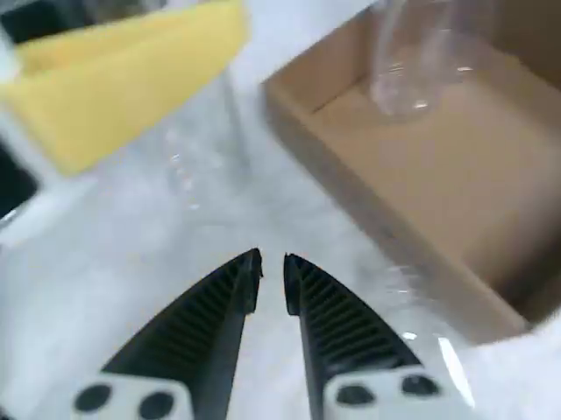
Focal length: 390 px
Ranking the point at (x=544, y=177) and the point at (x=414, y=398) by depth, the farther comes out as the point at (x=544, y=177).
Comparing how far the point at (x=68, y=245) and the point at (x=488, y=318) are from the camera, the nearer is the point at (x=488, y=318).
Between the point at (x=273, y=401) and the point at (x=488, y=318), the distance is 4.2 inches.
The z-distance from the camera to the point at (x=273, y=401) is 7.7 inches.
